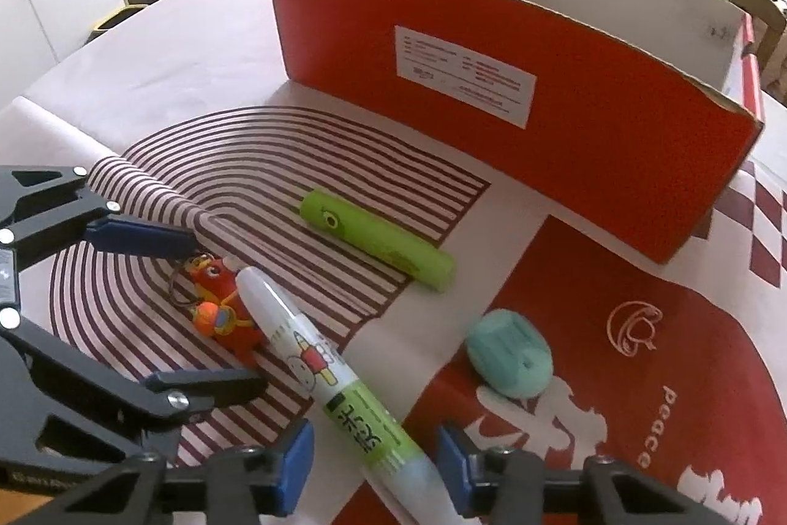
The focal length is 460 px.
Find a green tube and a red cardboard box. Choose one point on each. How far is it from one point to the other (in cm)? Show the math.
Green tube: pixel (352, 224), depth ~ 21.0 cm
Red cardboard box: pixel (542, 49), depth ~ 16.0 cm
Gap across the image ~ 10.9 cm
Depth gap = 21.0 - 16.0 = 5.0 cm
Straight-line distance = sqrt(gap across the image**2 + depth gap**2) = sqrt(10.9**2 + 5.0**2) = 12.0 cm
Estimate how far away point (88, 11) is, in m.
1.315
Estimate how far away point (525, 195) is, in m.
0.234
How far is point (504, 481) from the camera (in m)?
0.083
